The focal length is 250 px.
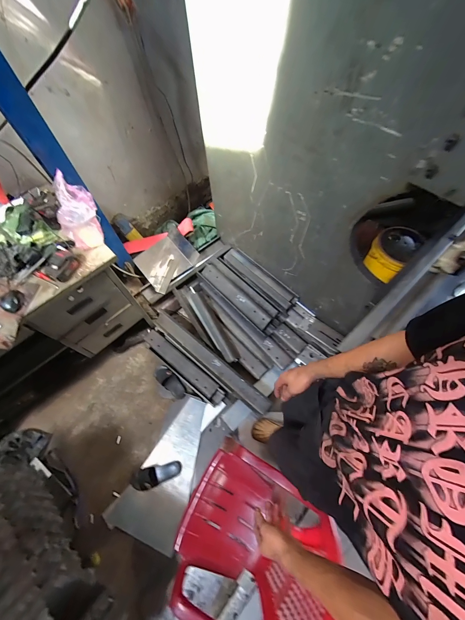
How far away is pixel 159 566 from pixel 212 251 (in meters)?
1.78

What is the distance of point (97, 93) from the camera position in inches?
45.44

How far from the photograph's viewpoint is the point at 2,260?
0.97m

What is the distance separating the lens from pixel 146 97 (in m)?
1.29

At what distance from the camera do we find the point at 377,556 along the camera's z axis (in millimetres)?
258

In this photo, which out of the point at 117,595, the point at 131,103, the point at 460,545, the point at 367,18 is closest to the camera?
the point at 460,545

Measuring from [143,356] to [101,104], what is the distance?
1.38 meters

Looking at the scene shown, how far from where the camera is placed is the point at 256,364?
1501 mm

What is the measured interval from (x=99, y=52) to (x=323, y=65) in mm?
1022

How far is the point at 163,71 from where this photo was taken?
4.033 ft

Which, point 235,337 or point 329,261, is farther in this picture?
point 235,337

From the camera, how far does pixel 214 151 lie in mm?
1233

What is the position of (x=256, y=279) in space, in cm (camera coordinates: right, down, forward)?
(15.6, -19.7, 159.9)

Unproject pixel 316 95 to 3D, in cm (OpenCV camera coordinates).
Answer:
(24.3, -62.3, 72.0)

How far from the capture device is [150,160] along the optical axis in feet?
5.26

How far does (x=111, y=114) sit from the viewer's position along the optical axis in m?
1.26

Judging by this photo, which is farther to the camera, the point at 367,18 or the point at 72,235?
the point at 72,235

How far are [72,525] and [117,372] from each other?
0.74m

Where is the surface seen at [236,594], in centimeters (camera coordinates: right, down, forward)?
(1.5, 122.7, 107.0)

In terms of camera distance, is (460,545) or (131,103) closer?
(460,545)

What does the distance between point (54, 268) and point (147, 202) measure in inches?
41.33

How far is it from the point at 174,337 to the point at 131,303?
1.125ft

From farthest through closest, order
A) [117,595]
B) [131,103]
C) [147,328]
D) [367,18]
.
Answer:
[147,328] → [131,103] → [117,595] → [367,18]
